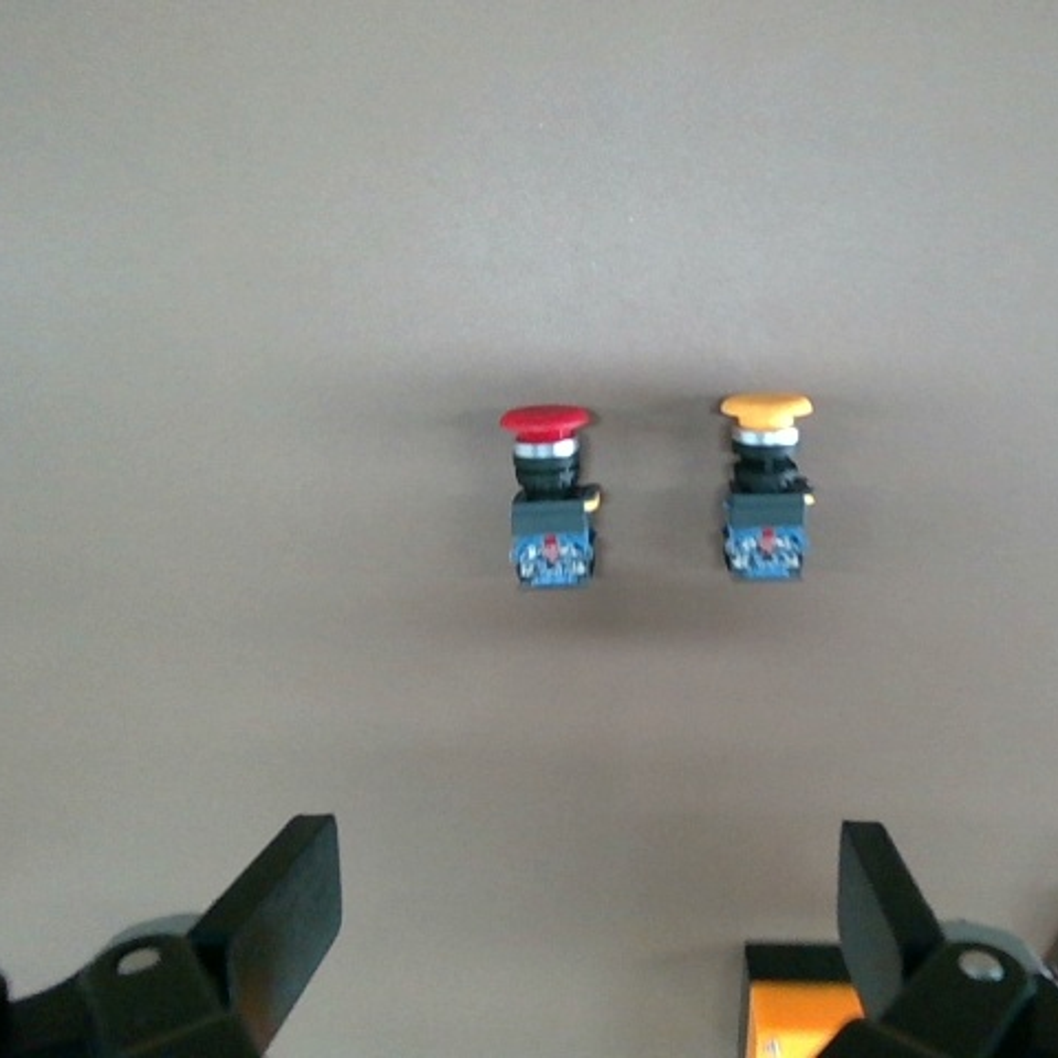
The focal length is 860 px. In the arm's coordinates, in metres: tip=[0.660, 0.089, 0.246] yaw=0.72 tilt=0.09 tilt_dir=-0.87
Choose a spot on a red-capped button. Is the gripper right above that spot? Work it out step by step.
Red-capped button: at (549, 488)
Spot straight below the gripper: (626, 551)
Error right in the image ~ -0.031 m
Error up in the image ~ 0.036 m
Image right, in the arm's axes = (cos(yaw), sin(yaw)) = (cos(0.72), sin(0.72)) = (0.752, 0.659)
Image up, in the arm's axes = (-sin(yaw), cos(yaw)) = (-0.659, 0.752)
Move = error right * image right + error up * image up = -0.031 * (0.752, 0.659) + 0.036 * (-0.659, 0.752) = (-0.047, 0.007) m
Goal = tip + move = (0.660, 0.089) + (-0.047, 0.007) = (0.613, 0.096) m
Length of the move = sqrt((-0.047)**2 + 0.007**2) = 0.048 m
Lined up (within 0.02 m)? 0.048 >= 0.02, so no
